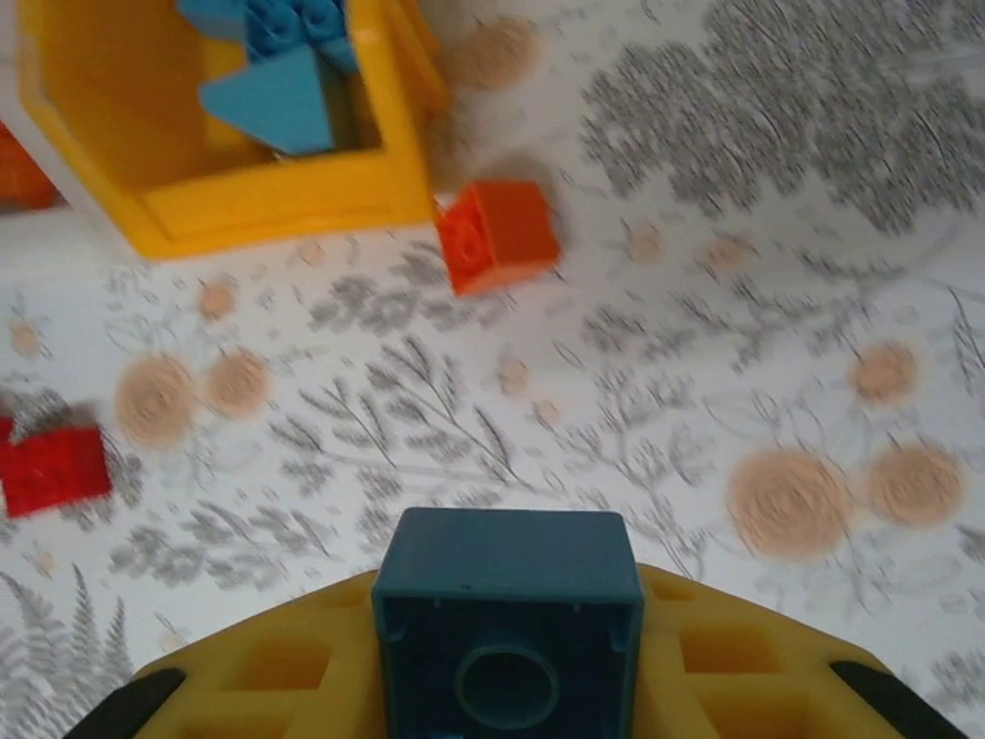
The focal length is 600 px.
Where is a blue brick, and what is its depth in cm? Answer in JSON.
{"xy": [508, 639], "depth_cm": 6.5}
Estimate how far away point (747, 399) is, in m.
0.21
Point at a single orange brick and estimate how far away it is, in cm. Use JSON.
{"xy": [496, 236], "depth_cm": 20.4}
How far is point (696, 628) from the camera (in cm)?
7.0
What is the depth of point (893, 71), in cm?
20.8
